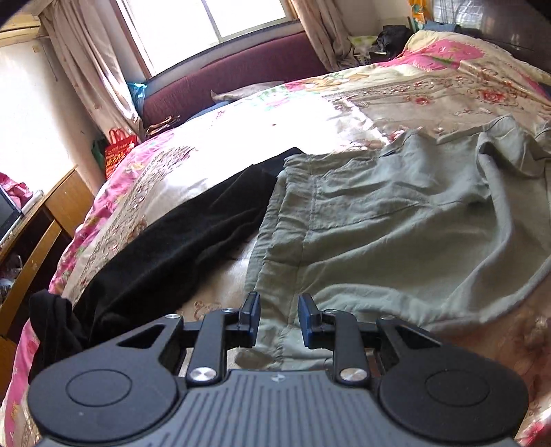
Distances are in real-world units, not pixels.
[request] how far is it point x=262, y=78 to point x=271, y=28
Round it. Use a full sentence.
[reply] The 3D distance between point x=262, y=78 and point x=271, y=28 comes to 21 inches.
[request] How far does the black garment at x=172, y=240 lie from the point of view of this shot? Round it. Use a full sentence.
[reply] Along the camera's viewing axis, the black garment at x=172, y=240 is 13 inches out.
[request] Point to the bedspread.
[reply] x=430, y=92
